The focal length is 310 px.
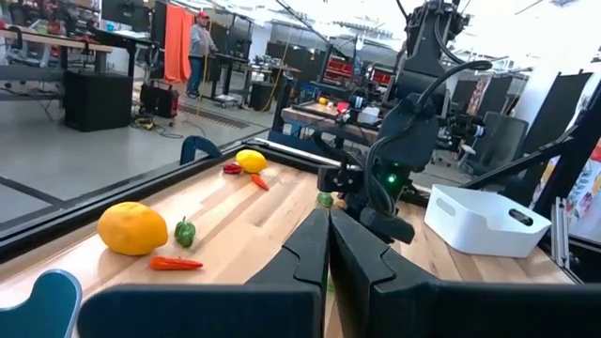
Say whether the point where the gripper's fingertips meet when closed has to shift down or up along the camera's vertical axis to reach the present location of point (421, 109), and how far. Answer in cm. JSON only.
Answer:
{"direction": "up", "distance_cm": 8.6}

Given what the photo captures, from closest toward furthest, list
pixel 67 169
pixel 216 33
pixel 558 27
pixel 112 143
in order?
pixel 67 169
pixel 112 143
pixel 558 27
pixel 216 33

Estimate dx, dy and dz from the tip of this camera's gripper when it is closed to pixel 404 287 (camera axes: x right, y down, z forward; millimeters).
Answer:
(8, 2, -55)

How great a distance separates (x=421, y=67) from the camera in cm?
39.9

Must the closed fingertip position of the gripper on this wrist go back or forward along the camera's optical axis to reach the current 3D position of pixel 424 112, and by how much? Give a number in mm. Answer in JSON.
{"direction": "forward", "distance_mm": 213}

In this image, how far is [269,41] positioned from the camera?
5058 mm

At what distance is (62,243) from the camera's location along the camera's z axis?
338 millimetres

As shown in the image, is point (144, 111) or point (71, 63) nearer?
point (71, 63)

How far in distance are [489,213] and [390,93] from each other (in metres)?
0.450

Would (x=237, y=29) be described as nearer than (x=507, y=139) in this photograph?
No

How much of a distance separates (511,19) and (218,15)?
4.304 meters

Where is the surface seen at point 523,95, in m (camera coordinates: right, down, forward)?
(3.126, -1.080, 4.254)

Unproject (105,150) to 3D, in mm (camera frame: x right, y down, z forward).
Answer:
(-1866, -199, 2863)

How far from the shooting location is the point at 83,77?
3033mm

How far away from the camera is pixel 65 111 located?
10.543 feet

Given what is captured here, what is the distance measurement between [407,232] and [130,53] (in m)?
4.234

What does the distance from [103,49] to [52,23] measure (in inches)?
23.44

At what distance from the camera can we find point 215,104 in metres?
5.613

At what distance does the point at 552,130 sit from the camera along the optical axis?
3.440 m

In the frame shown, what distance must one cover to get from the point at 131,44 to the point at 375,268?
439.0 cm

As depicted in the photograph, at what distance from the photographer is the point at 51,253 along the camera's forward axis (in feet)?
1.055

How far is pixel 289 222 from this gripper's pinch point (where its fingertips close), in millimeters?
407

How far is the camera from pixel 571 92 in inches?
134.12

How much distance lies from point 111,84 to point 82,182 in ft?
5.047

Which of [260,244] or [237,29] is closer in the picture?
[260,244]

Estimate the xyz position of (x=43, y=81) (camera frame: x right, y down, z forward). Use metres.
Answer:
(-2.634, -0.921, 3.063)

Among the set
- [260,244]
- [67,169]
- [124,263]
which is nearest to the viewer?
[124,263]
